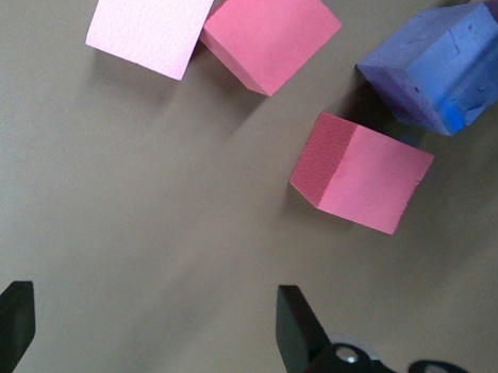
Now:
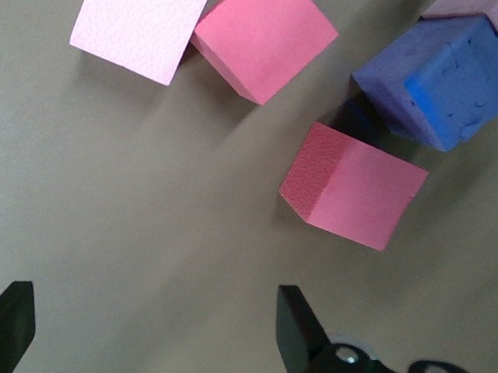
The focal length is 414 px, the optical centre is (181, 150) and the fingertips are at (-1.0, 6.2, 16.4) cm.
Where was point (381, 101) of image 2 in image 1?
[386, 89]
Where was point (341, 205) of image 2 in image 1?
[350, 191]
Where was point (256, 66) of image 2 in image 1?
[264, 58]
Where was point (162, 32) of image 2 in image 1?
[173, 29]
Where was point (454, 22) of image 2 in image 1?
[455, 10]
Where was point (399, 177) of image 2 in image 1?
[406, 162]
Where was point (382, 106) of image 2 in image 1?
[387, 95]
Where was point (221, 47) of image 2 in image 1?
[229, 41]
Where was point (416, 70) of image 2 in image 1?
[419, 57]
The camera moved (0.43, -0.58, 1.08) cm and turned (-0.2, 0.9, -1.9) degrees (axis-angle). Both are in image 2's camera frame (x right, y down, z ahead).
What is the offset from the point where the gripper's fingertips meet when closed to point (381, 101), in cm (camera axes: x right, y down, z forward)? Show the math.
Same point in image 1: (386, 89)
Lens distortion: small
Corrected for the turn = (386, 89) rotated by (0.2, -0.9, 1.9) degrees = (380, 95)
Shift in y = 95 - 101 = -6 px, too small to triangulate
Estimated depth ≈ 28.8 cm
Right of the camera = (x - centre x) × depth / focal length = (381 - 181) × 28.8 / 414 = 13.9 cm
Down from the camera = (y - centre y) × depth / focal length = (101 - 150) × 28.8 / 414 = -3.4 cm
From the fingertips = (right, down, depth) - fingertips = (13.9, -3.4, 28.8) - (-1.0, 6.2, 16.4) = (14.9, -9.6, 12.4) cm
Would the fingertips close on that exact spot? no
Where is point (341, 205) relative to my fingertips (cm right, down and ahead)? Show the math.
Same point in image 1: (350, 191)
Lens distortion: small, but there's too little parallax to triangulate reliably
Estimated depth ≈ 26.2 cm
Right of the camera = (x - centre x) × depth / focal length = (341 - 181) × 26.2 / 414 = 10.1 cm
Down from the camera = (y - centre y) × depth / focal length = (205 - 150) × 26.2 / 414 = 3.5 cm
From the fingertips = (right, down, depth) - fingertips = (10.1, 3.5, 26.2) - (-1.0, 6.2, 16.4) = (11.1, -2.7, 9.8) cm
Would the fingertips close on that exact spot? no
